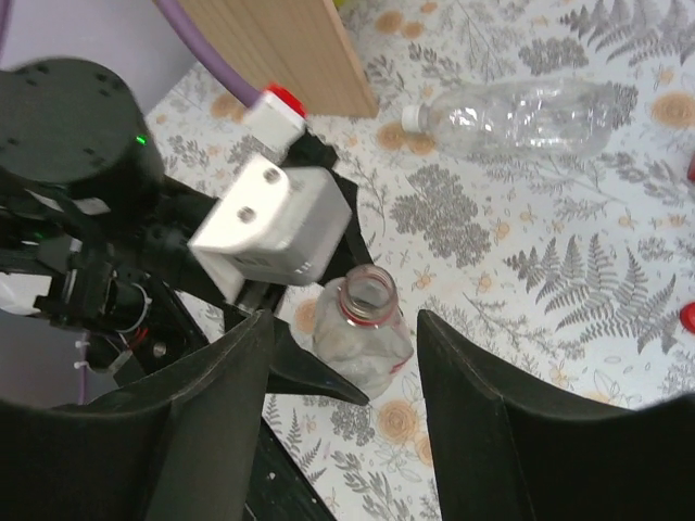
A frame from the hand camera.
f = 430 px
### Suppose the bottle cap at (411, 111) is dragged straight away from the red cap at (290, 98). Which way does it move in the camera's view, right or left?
right

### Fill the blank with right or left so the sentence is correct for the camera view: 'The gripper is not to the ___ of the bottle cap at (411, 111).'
right

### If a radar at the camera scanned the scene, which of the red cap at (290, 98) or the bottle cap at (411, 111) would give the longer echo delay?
the bottle cap

